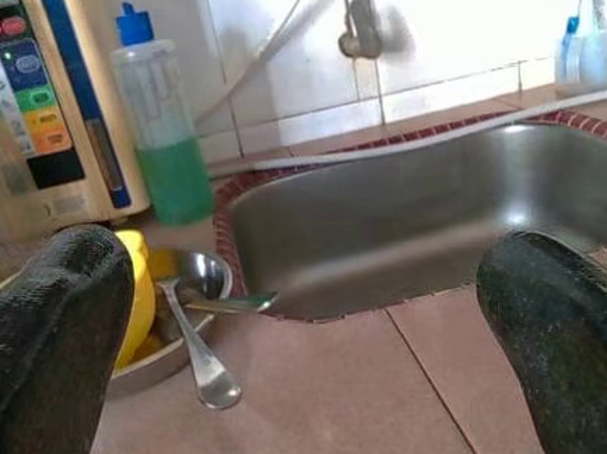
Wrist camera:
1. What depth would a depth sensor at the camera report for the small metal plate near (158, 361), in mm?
312 mm
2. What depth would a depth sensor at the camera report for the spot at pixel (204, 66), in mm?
669 mm
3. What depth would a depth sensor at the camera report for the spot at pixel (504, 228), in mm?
710 mm
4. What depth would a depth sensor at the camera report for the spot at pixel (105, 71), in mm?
481 mm
